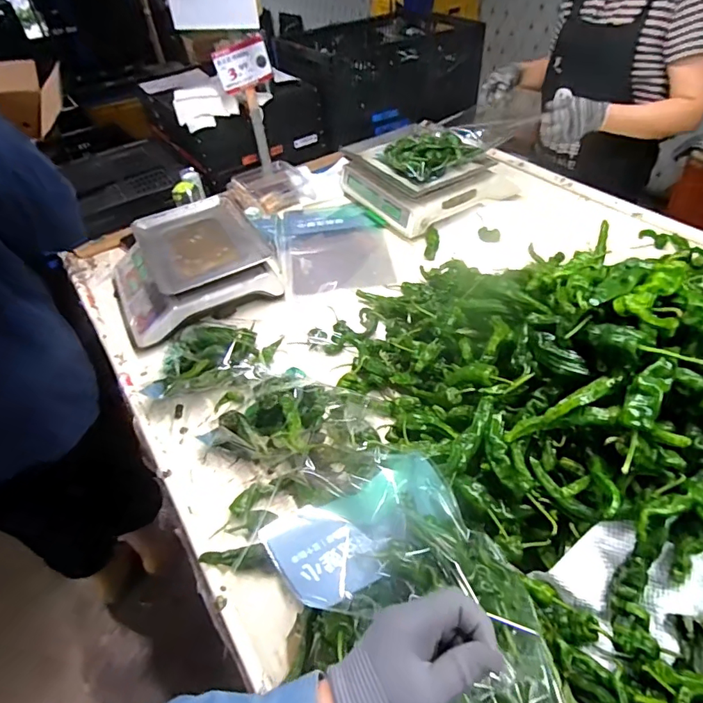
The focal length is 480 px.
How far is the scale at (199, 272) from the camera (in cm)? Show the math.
Edge pixels: (118, 301), (267, 243)
True span: about 34.9 cm
Span in pixels = sqrt((267 - 118)^2 + (301 - 243)^2) = 160 px
Distance = focal length * true span / span in pixels = 480 * 34.9 / 160 = 104.7 cm
